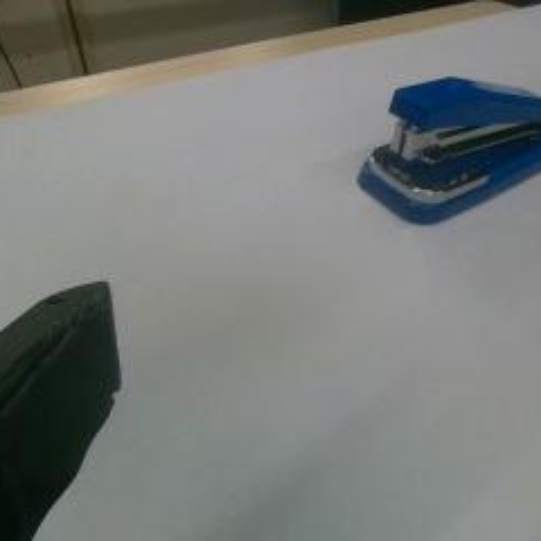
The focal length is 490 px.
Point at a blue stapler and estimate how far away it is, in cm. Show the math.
Pixel: (476, 140)
Edge pixels: (427, 84), (480, 201)
Size in the image = √((480 − 427)² + (201 − 84)²) = 128 px
True size ≈ 6.7 cm
Depth = focal length × true size / size in the image = 490 × 6.7 / 128 = 25.6 cm
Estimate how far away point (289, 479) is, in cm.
15.3
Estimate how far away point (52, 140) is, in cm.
30.5
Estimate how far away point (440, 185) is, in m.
0.248
